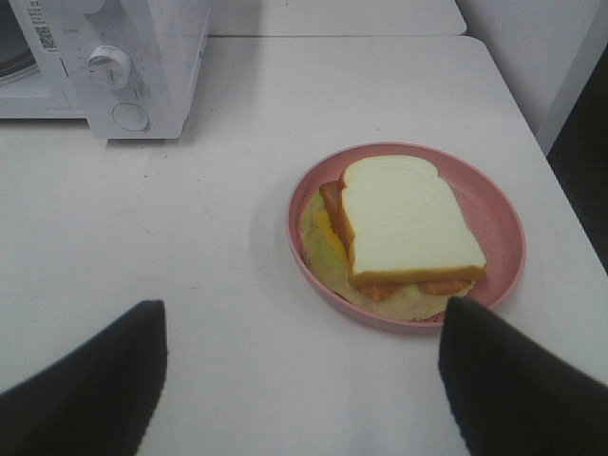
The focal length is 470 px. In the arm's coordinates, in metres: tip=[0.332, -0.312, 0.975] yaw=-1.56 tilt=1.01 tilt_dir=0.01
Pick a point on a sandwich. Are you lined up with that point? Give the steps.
Sandwich: at (404, 223)
Spot straight below the gripper: below the image
Offset right in the image ≈ 0.091 m
Offset up in the image ≈ 0.183 m
Image right, in the arm's axes = (cos(yaw), sin(yaw)) = (cos(-1.56), sin(-1.56)) = (0.011, -1.000)
Image up, in the arm's axes = (-sin(yaw), cos(yaw)) = (1.000, 0.011)
Move = offset right · image right + offset up · image up = 0.091 · (0.011, -1.000) + 0.183 · (1.000, 0.011) = (0.184, -0.089) m
Target = tip + move = (0.332, -0.312) + (0.184, -0.089) = (0.516, -0.401) m
Length of the move = √(0.184² + (-0.089)²) = 0.204 m
Lined up (within 0.02 m)? 0.204 ≥ 0.02, so no
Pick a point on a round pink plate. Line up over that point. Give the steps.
Round pink plate: at (494, 214)
Spot straight below the gripper: below the image
Offset right in the image ≈ 0.188 m
Offset up in the image ≈ 0.220 m
Image right, in the arm's axes = (cos(yaw), sin(yaw)) = (cos(-1.56), sin(-1.56)) = (0.011, -1.000)
Image up, in the arm's axes = (-sin(yaw), cos(yaw)) = (1.000, 0.011)
Move = offset right · image right + offset up · image up = 0.188 · (0.011, -1.000) + 0.220 · (1.000, 0.011) = (0.222, -0.186) m
Target = tip + move = (0.332, -0.312) + (0.222, -0.186) = (0.554, -0.498) m
Length of the move = √(0.222² + (-0.186)²) = 0.290 m
Lined up before the move (within 0.02 m)? 0.290 ≥ 0.02, so no
